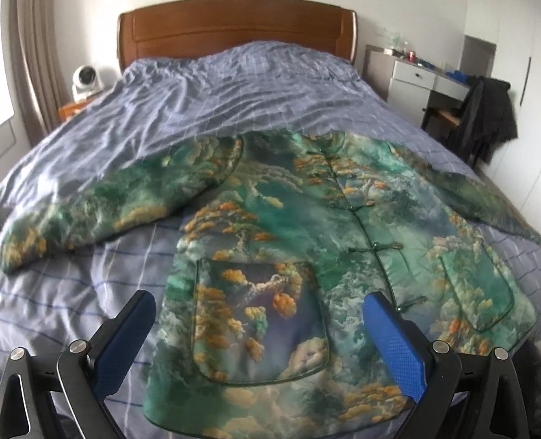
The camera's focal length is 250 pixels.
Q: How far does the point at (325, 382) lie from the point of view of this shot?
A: Somewhere near 20.2 cm.
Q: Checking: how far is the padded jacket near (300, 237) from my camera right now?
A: I'd estimate 33.6 cm.
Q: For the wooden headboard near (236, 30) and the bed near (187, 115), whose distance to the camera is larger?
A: The wooden headboard, it's more distant.
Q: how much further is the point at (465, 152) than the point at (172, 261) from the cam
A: By about 122.2 cm.
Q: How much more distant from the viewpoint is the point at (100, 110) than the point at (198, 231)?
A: The point at (100, 110) sits 48.7 cm further back.
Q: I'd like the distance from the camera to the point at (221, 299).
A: About 25.5 cm.
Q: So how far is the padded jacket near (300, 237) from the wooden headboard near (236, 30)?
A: About 171.1 cm.
